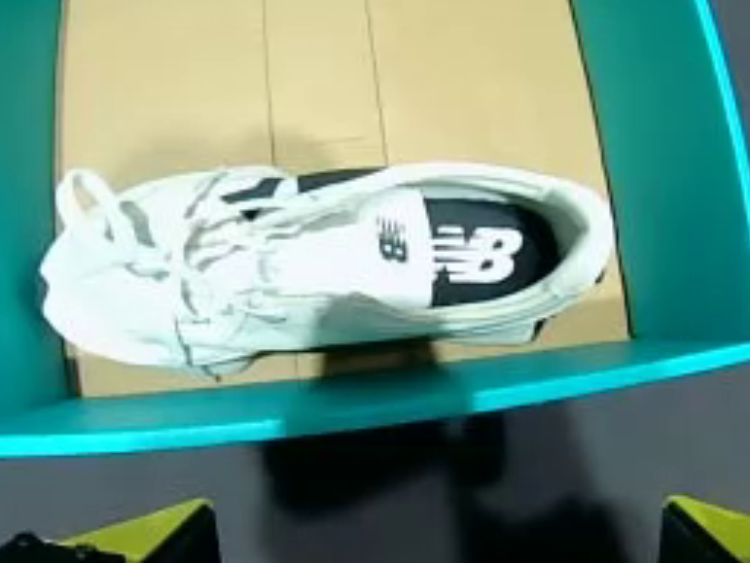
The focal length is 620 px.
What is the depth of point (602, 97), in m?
0.38
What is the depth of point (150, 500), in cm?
33.0
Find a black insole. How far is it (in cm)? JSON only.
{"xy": [494, 246], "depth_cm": 32.4}
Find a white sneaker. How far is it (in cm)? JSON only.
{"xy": [202, 272], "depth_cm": 26.1}
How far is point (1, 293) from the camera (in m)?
0.25
